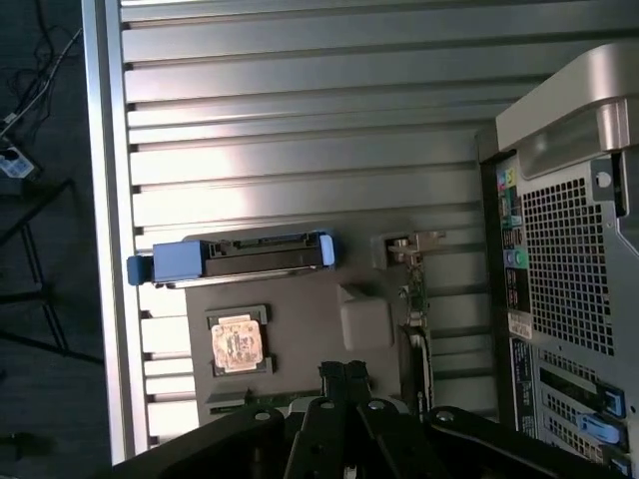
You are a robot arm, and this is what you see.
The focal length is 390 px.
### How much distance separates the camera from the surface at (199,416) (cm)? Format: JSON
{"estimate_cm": 36.3}

